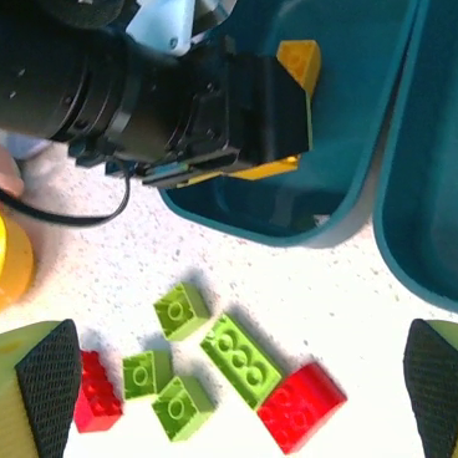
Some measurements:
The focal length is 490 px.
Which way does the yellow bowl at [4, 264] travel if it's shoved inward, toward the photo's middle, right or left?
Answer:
Right.
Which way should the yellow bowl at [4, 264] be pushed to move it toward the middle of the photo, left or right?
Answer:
Right.
